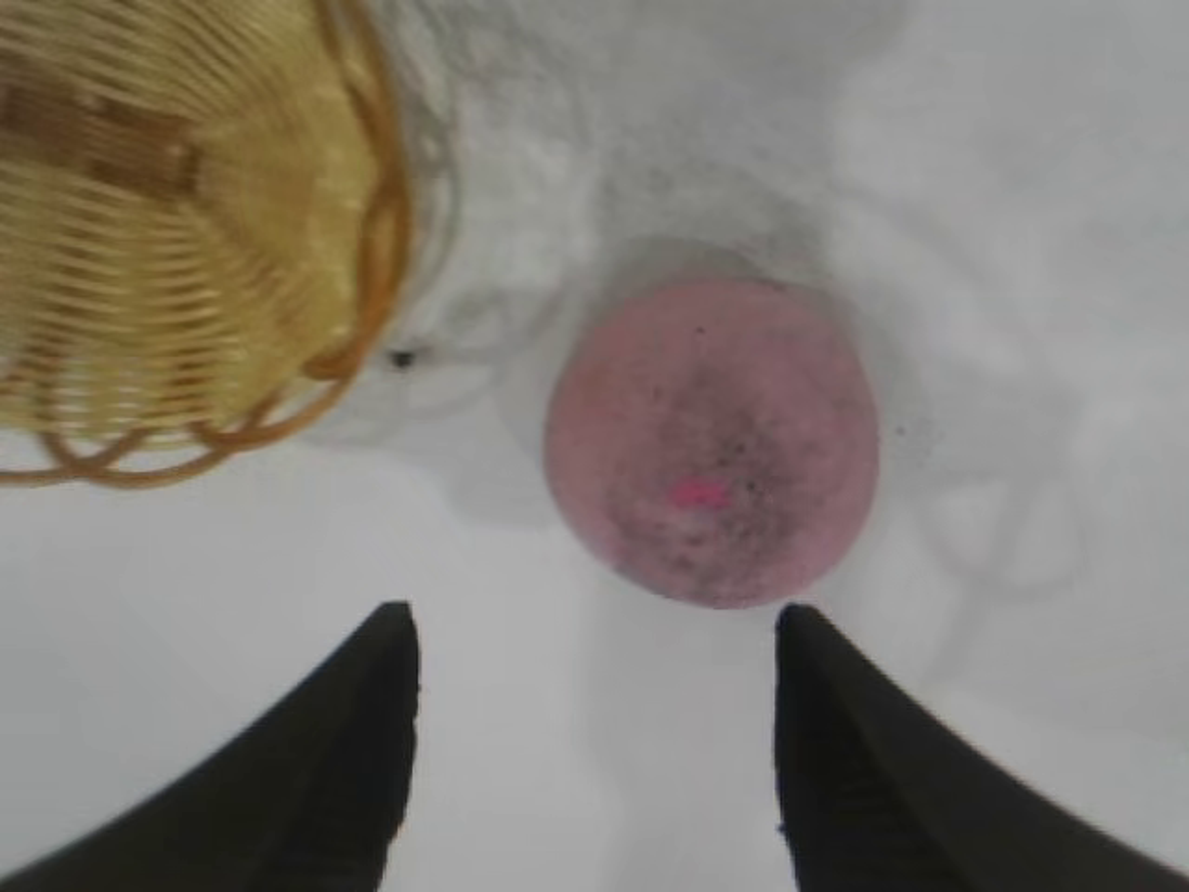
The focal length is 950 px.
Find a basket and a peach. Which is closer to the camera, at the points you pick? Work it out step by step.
Basket: pixel (177, 244), depth ≈ 19.1 cm
Peach: pixel (710, 445), depth ≈ 15.7 cm
Depths: 15.7 < 19.1
Closer: peach
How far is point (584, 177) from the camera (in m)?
0.188
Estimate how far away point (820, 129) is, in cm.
18.2
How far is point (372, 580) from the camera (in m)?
0.221
